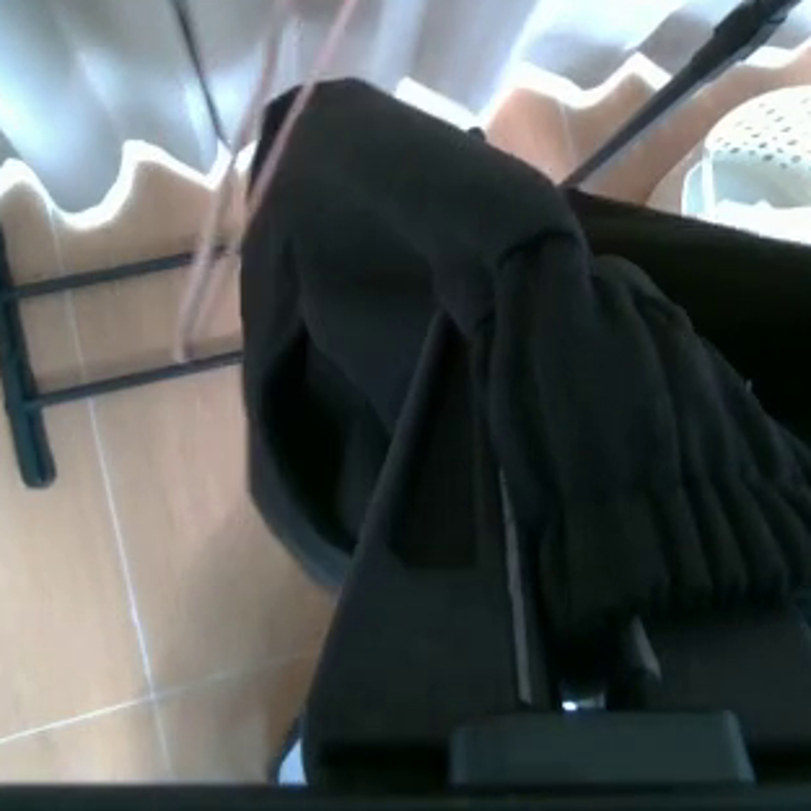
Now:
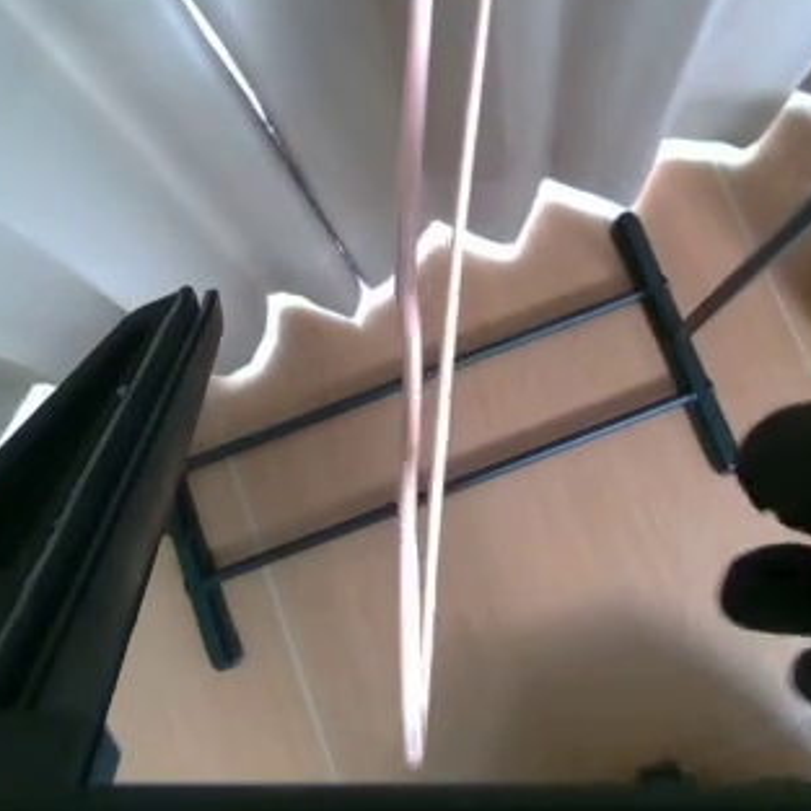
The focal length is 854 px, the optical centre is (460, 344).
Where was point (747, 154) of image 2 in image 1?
[588, 98]
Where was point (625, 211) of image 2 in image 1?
[475, 125]
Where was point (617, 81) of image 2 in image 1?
[485, 2]
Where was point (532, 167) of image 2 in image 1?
[396, 58]
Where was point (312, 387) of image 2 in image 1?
[157, 238]
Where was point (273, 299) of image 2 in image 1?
[132, 145]
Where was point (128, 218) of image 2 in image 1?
[9, 29]
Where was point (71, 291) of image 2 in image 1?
out of view
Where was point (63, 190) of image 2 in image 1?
out of view
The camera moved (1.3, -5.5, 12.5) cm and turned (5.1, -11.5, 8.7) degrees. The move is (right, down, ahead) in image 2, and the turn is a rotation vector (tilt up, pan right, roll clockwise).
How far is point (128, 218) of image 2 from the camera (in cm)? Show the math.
Match in image 1: (9, 29)
Lens distortion: small
Corrected for the turn = (9, 29) rotated by (-5.1, 11.5, -8.7) degrees = (185, 186)
Shift in x = 185 − 128 = 57 px
Pixels from centre = 185 − 460 = -275 px
Depth = (focal length × move right − pixels from centre × move ahead) ÷ shift = (854 × 1.3 − (-275) × 12.5) ÷ 57 = (1110.2 − (-3437.5)) ÷ 57 = 4547.7 ÷ 57 = 79.8 cm
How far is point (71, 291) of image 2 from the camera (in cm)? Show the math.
Match in image 1: out of view, so can't triangulate
Estimated depth ≈ 92.4 cm
